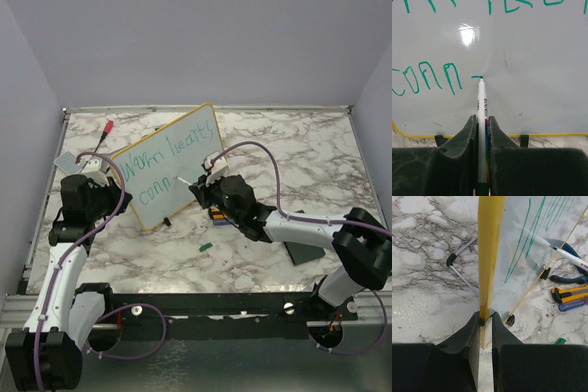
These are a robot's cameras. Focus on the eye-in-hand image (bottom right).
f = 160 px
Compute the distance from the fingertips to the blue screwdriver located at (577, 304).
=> About 32.1 cm
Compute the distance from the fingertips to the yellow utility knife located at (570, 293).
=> About 30.2 cm
